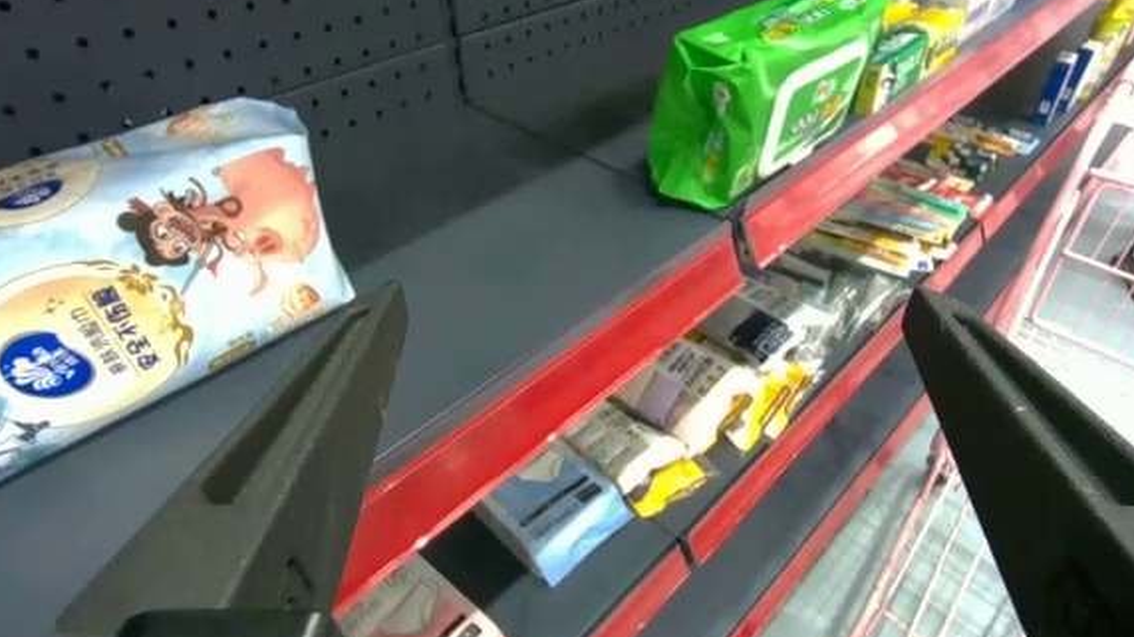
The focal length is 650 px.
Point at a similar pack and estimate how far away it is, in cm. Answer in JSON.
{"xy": [138, 266], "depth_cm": 29.0}
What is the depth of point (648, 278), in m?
0.385
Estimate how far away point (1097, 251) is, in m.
1.813
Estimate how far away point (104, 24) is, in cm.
40.2
